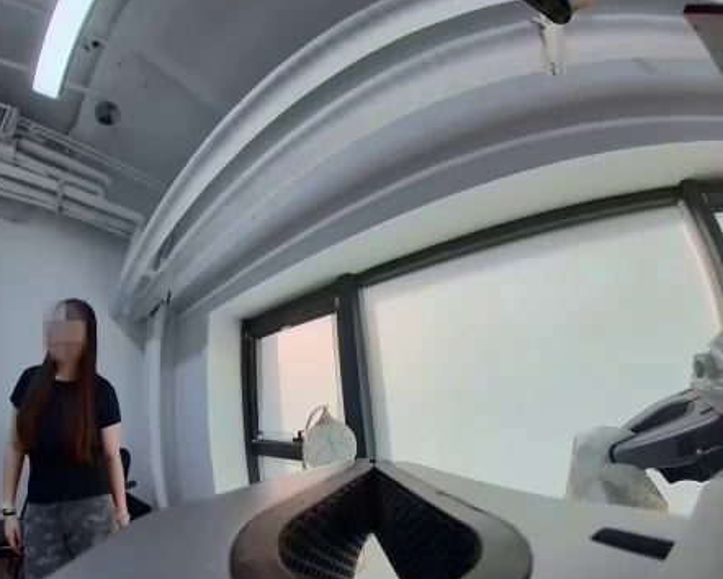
point (422, 388) or point (198, 247) nearer to camera Looking at point (422, 388) and point (198, 247), the camera sits closer to point (422, 388).
In terms of distance to the camera, which is greater: point (395, 257) or point (388, 203)? Comparing point (388, 203) and point (395, 257), the more distant object is point (395, 257).
Please tell me the depth of point (270, 357) as seen from the camera. The depth of point (270, 357) is 60.9 inches.
